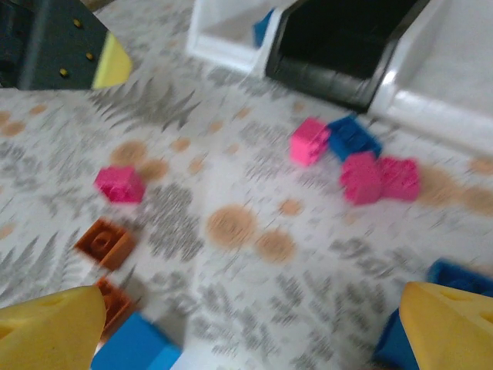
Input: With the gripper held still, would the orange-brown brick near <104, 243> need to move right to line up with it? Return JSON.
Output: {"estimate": true}
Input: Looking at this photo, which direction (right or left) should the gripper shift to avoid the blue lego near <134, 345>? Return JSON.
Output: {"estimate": "right"}
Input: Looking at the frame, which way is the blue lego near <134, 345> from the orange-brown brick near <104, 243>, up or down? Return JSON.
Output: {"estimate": "down"}
